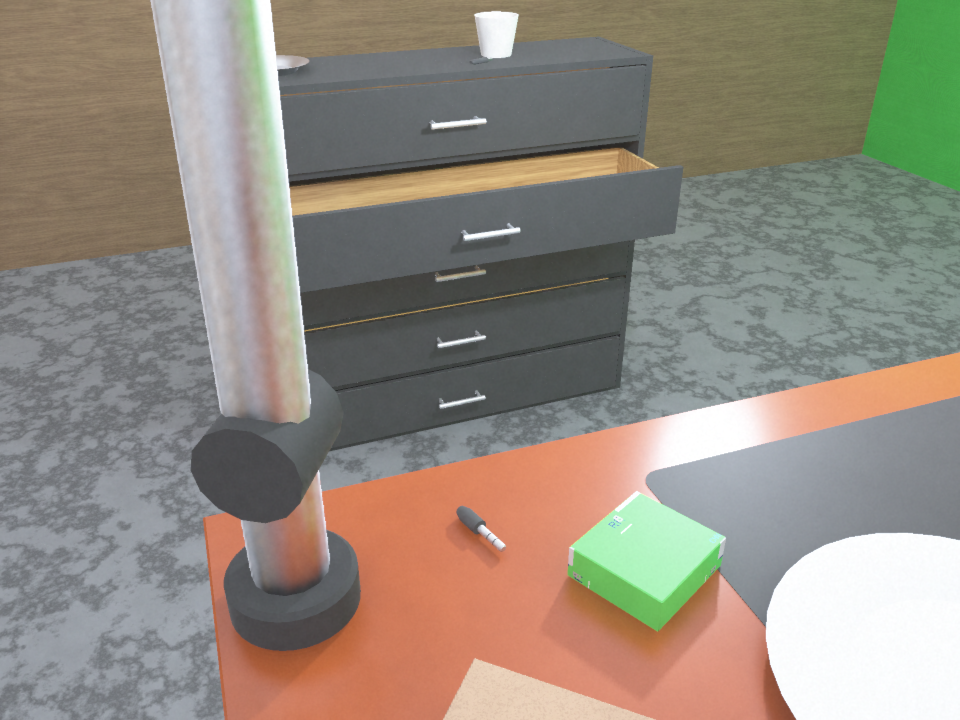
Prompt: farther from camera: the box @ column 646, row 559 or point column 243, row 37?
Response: box @ column 646, row 559

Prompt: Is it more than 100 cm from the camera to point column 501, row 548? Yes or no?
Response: no

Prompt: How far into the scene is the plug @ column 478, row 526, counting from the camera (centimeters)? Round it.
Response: 65

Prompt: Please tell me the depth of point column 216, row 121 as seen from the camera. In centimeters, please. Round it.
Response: 40

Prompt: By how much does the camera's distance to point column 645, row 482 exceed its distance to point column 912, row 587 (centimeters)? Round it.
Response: 11

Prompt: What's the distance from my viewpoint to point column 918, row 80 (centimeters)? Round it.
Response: 361

